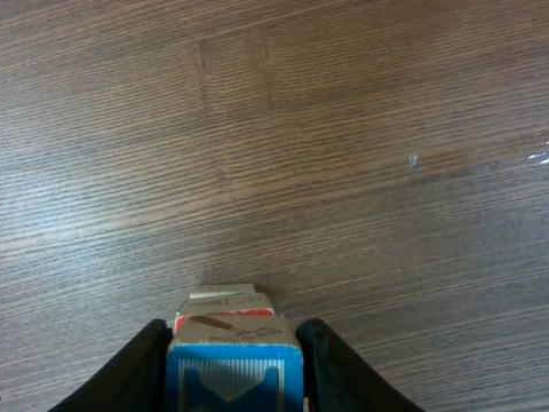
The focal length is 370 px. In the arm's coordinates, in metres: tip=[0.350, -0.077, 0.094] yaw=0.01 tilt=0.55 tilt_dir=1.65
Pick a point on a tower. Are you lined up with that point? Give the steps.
Tower: pixel (233, 342)
Spot straight below the gripper: (235, 338)
Error right in the image ≈ 0.001 m
Error up in the image ≈ 0.003 m
Image right, in the arm's axes = (cos(yaw), sin(yaw)) = (cos(0.01), sin(0.01)) = (1.000, 0.010)
Image up, in the arm's axes = (-sin(yaw), cos(yaw)) = (-0.010, 1.000)
Move = error right · image right + error up · image up = 0.001 · (1.000, 0.010) + 0.003 · (-0.010, 1.000) = (0.001, 0.003) m
Target = tip + move = (0.350, -0.077) + (0.001, 0.003) = (0.351, -0.074) m
Distance to move = √(0.001² + 0.003²) = 0.003 m
Lined up (within 0.02 m)? 0.003 < 0.02, so yes
